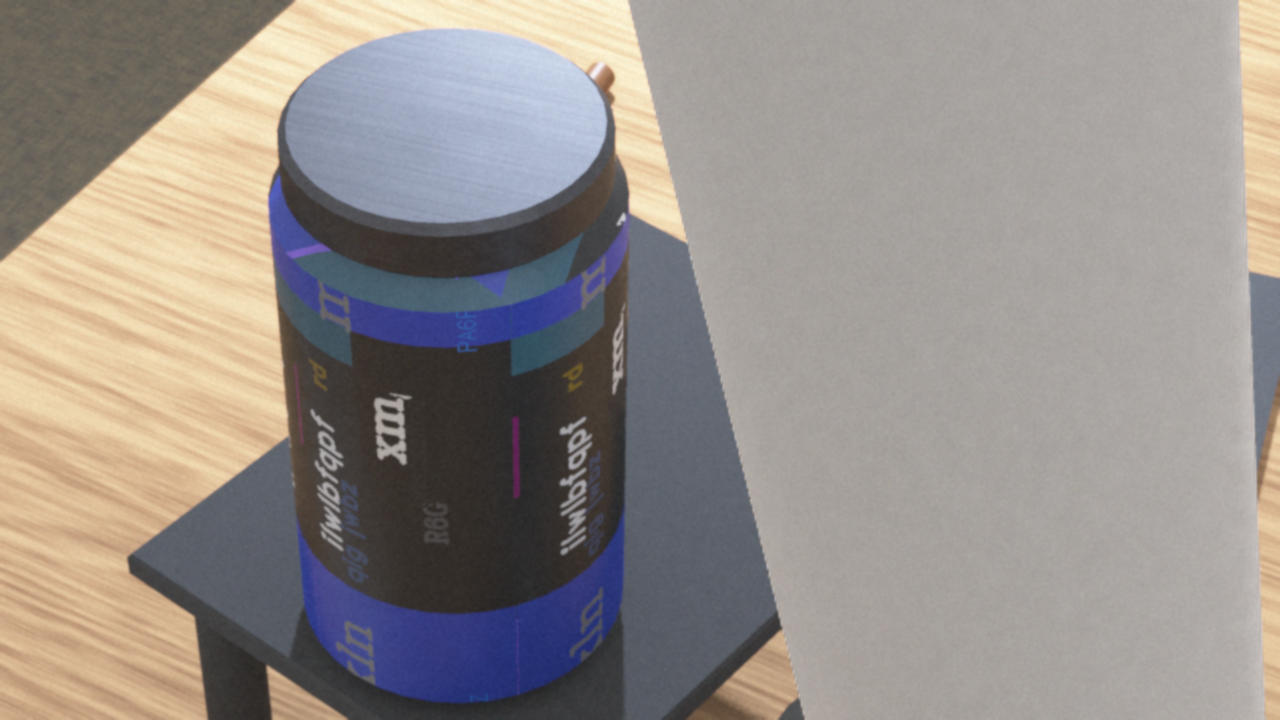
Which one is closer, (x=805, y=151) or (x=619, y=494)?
(x=805, y=151)

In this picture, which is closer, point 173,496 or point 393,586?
point 393,586

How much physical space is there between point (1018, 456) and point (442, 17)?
65.4cm

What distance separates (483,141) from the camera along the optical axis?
24.31 inches

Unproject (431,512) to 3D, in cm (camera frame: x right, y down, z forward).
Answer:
(-4.7, 3.4, 64.6)

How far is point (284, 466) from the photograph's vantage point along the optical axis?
756 mm

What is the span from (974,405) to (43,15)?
87.84 inches

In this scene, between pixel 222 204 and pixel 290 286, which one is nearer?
pixel 290 286

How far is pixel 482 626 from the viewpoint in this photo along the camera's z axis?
2.204 feet

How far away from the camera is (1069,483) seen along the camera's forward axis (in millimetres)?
414

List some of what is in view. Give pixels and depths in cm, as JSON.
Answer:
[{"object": "jar", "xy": [454, 359], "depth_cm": 61.5}]

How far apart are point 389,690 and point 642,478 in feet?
0.33

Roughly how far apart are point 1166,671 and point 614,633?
272mm

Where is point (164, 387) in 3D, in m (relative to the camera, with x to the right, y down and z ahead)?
(-0.146, 0.008, 0.888)

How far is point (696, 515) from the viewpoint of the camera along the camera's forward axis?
2.445ft

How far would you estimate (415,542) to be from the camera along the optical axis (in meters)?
0.65

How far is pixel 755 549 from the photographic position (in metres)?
0.74

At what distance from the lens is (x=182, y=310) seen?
914 millimetres
